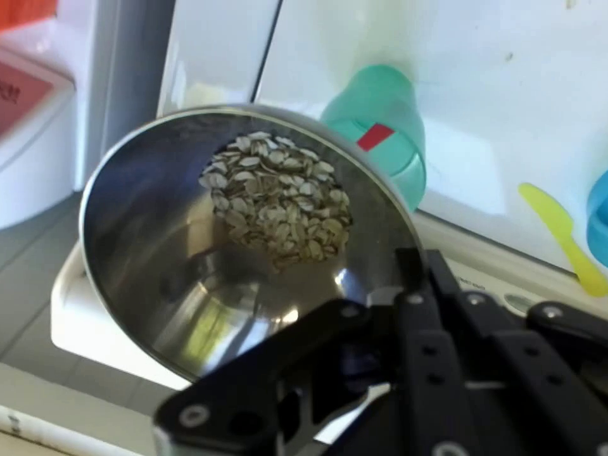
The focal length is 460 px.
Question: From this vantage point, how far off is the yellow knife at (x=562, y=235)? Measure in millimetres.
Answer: 460 mm

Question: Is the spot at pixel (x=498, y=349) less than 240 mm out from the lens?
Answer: yep

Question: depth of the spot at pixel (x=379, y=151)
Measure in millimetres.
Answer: 302 mm

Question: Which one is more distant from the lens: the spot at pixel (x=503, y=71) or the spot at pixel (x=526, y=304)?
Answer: the spot at pixel (x=526, y=304)

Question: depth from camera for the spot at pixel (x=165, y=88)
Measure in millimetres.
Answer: 457 mm

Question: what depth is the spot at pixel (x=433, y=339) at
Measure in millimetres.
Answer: 100 mm

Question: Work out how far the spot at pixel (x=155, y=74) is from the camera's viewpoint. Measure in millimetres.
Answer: 583 mm

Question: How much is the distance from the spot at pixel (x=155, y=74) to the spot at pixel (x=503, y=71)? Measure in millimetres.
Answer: 406 mm

